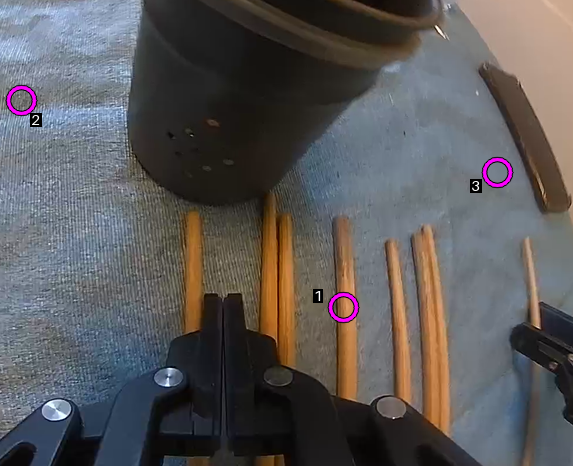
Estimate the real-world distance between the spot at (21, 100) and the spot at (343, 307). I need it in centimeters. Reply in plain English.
Estimated: 16.4 cm.
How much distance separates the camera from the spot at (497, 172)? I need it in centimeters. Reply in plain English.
24.7 cm, roughly.
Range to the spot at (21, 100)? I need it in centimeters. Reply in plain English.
Looks like 11.5 cm.
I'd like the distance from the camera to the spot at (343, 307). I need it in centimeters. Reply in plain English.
14.5 cm or so.
